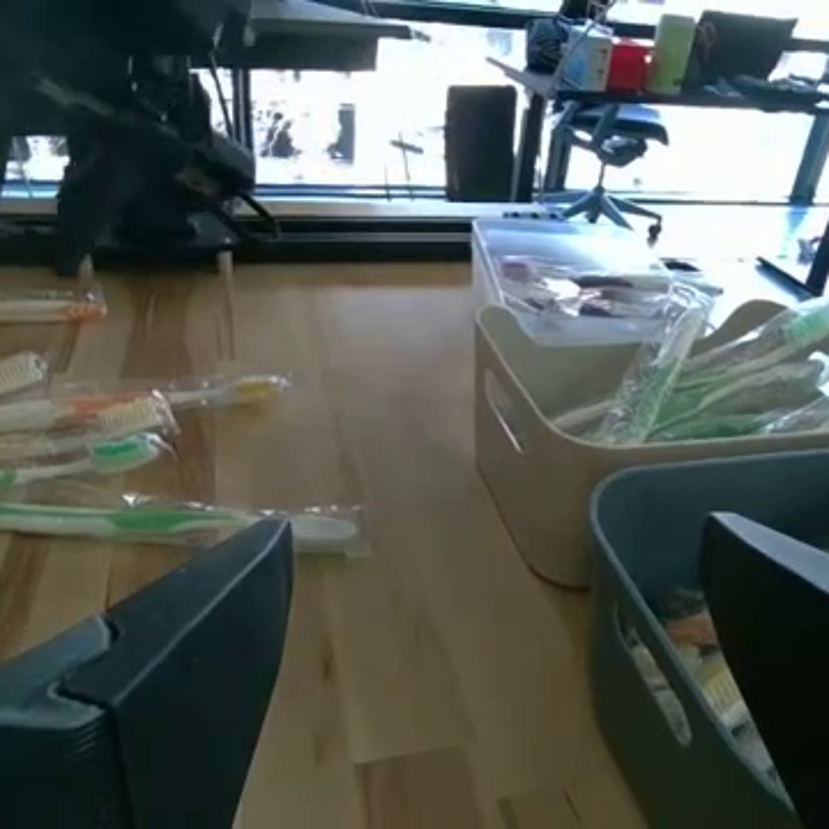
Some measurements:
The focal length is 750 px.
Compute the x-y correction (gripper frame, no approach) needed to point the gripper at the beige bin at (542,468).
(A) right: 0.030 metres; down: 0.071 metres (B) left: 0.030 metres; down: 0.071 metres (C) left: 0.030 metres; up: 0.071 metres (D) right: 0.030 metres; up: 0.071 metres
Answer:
(A)
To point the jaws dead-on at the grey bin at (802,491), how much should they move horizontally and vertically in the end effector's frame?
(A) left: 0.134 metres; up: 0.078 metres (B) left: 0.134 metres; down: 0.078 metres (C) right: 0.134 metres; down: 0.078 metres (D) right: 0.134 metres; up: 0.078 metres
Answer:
(C)
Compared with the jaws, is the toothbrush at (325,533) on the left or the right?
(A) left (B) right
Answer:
(A)
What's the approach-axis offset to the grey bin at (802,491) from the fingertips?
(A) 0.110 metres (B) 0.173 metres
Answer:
(B)
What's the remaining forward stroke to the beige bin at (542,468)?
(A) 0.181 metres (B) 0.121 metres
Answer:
(A)
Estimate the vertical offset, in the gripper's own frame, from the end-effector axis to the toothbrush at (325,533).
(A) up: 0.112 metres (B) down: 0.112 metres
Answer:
(B)
